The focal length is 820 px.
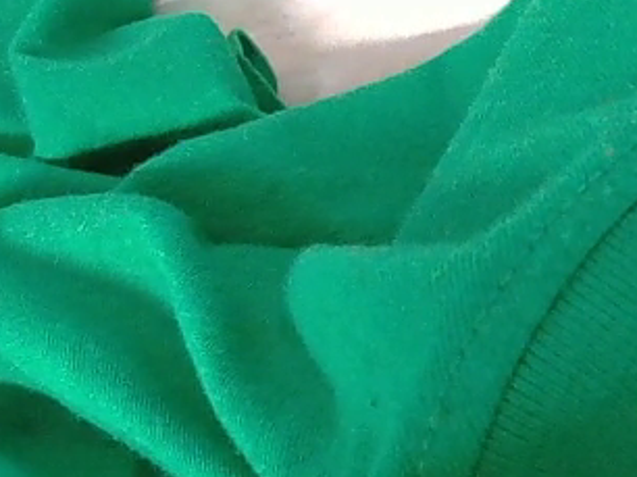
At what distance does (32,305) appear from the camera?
14.3 cm

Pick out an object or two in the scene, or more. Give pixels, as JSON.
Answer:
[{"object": "ribbed band", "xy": [629, 328]}]

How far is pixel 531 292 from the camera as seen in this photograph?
0.270ft

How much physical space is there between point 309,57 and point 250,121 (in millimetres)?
45

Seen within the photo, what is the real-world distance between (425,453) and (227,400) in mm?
39

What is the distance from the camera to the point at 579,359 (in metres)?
0.08

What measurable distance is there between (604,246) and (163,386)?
7.6 cm

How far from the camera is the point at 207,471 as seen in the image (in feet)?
0.39

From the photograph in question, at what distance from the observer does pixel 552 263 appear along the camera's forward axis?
83 mm

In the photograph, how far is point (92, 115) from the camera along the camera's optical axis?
18.2 centimetres

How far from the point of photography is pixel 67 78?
184 millimetres

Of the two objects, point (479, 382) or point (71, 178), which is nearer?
point (479, 382)

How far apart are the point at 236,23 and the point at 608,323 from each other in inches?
6.51

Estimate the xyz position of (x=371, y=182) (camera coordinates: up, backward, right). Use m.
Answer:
(0.011, -0.167, 0.011)

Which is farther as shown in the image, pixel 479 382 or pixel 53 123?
pixel 53 123

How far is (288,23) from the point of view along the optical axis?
0.22 meters

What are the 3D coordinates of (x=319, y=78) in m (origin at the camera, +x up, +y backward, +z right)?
(0.039, -0.210, 0.001)

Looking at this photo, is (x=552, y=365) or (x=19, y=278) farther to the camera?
(x=19, y=278)
